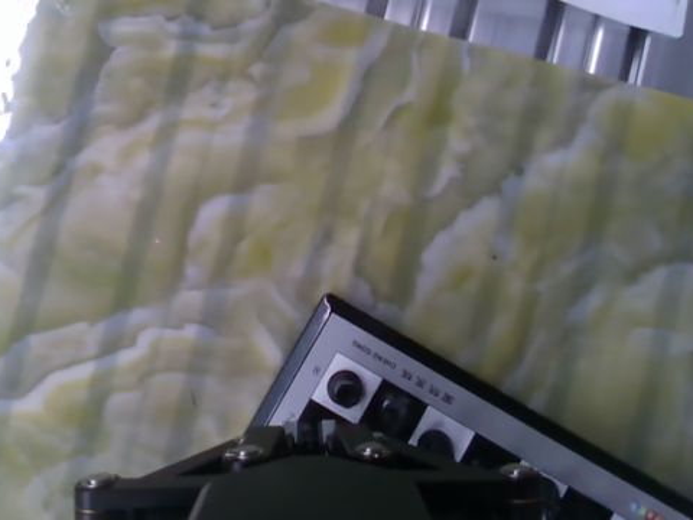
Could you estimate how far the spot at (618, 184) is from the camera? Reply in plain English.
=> 301 mm or so.
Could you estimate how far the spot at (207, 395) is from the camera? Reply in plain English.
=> 289 mm or so.
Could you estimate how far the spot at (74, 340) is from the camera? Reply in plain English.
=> 287 mm or so.
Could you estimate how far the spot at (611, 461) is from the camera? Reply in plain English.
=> 285 mm or so.
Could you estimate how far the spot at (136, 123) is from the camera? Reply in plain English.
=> 291 mm or so.
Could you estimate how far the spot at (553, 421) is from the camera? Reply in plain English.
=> 297 mm or so.
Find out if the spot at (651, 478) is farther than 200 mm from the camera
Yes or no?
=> yes
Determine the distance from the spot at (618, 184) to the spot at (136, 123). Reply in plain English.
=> Roughly 220 mm in a straight line.
